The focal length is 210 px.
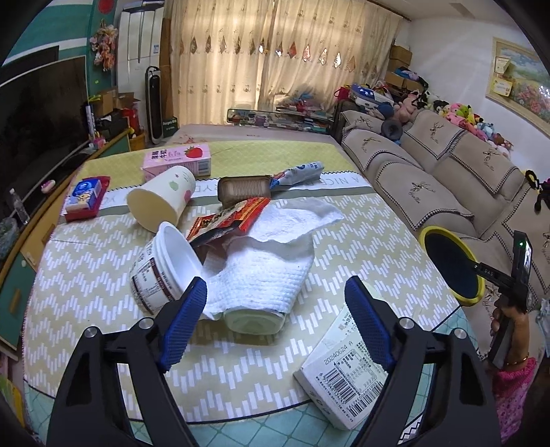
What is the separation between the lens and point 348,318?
17.1cm

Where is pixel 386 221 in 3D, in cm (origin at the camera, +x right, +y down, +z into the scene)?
(20.2, -1.0, 33.7)

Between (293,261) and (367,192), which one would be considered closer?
(293,261)

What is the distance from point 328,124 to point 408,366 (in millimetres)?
2717

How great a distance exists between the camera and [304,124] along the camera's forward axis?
2.306 m

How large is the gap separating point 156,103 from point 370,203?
7.871 ft

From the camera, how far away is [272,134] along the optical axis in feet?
6.886

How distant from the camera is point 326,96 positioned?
93.57 inches

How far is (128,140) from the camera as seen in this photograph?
1.614 meters

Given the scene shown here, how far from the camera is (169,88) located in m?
2.034

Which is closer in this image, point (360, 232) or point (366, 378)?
point (366, 378)

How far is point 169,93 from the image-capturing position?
81.26 inches

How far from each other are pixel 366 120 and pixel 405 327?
89.30 inches

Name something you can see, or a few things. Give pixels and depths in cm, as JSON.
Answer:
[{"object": "white cup", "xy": [161, 268], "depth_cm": 13.0}, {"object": "red snack wrapper", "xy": [230, 220], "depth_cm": 19.6}, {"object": "barcoded carton", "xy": [347, 382], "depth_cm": 12.8}, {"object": "white paper towel", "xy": [271, 268], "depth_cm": 17.3}]

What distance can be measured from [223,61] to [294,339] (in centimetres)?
289.9

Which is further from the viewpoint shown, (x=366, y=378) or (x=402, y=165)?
(x=402, y=165)

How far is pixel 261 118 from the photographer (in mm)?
2296

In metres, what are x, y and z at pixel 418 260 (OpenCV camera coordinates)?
(0.233, 0.054, 0.277)
